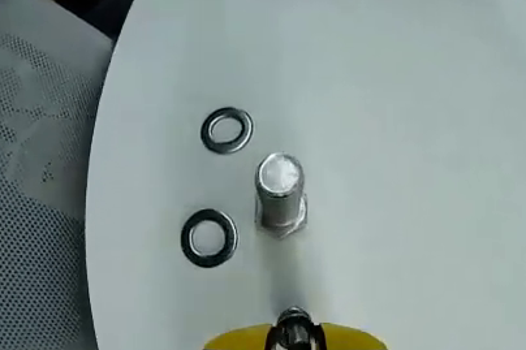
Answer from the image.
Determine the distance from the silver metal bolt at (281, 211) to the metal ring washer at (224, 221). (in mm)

57 mm

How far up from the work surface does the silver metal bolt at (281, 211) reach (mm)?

68 mm

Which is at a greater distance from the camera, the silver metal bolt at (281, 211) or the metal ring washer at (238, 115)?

the metal ring washer

